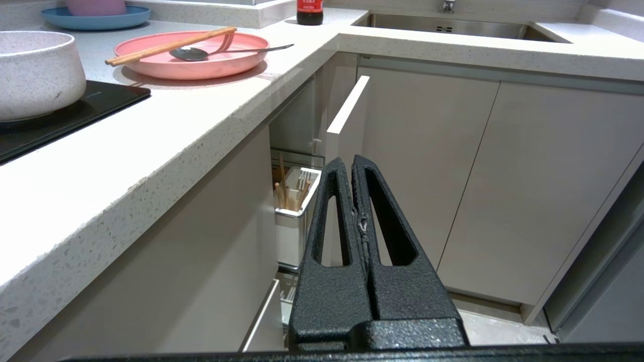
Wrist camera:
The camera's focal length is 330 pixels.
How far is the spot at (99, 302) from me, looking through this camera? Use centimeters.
About 23.2 centimeters from the camera.
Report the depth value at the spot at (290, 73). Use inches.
That's 17.6 inches.
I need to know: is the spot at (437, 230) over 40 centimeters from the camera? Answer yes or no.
yes
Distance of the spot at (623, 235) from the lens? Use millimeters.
I'd estimate 769 millimeters.
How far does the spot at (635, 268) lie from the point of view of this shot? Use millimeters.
Roughly 766 millimeters.
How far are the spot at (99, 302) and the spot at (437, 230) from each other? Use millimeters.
Close to 881 millimeters.
